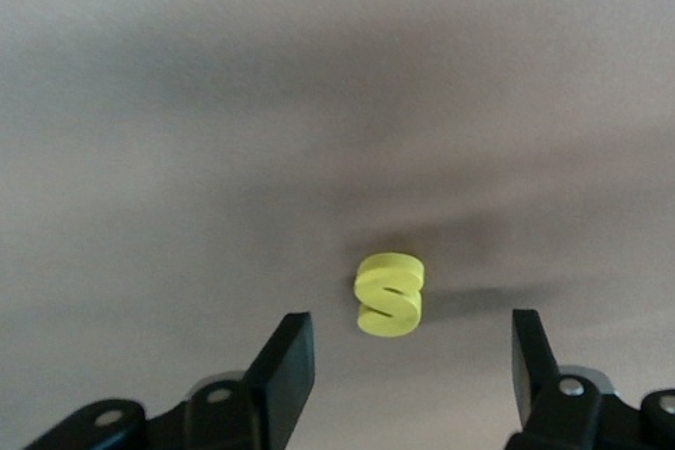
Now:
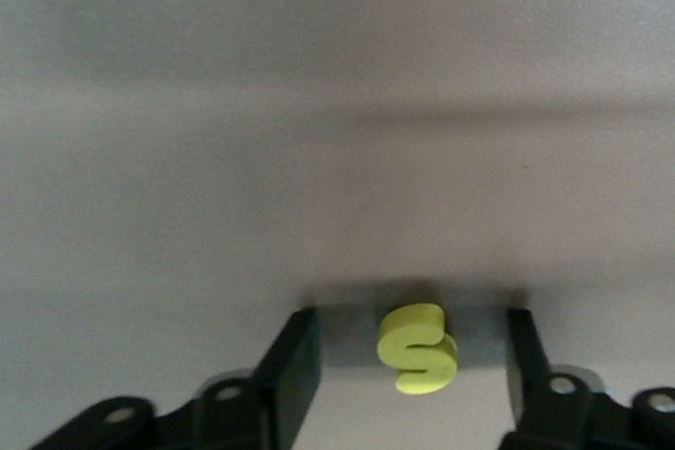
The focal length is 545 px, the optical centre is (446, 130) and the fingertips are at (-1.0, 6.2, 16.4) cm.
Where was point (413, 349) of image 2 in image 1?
[392, 294]
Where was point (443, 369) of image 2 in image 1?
[408, 317]
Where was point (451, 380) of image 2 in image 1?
[416, 326]
